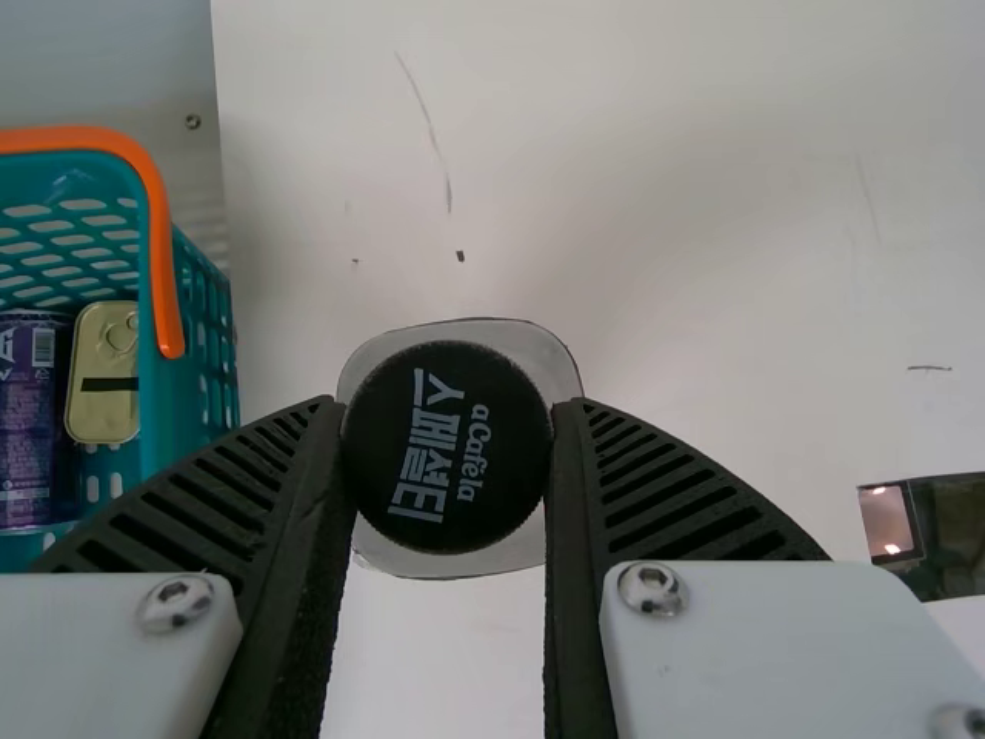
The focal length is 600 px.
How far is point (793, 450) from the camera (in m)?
0.305
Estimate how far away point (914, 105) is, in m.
0.334
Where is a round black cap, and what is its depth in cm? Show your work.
Location: (447, 427)
Edges: (446, 342), (446, 553)
Size in pixels = 553 - 342 = 211 px
Real size ≈ 3.8 cm
Depth = focal length × real size / size in pixels = 600 × 3.8 / 211 = 10.8 cm
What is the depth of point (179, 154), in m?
0.484
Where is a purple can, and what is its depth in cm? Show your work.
Location: (39, 496)
Edges: (39, 310), (39, 524)
Size in pixels = 524 - 310 = 214 px
Real size ≈ 14.3 cm
Depth = focal length × real size / size in pixels = 600 × 14.3 / 214 = 40.1 cm
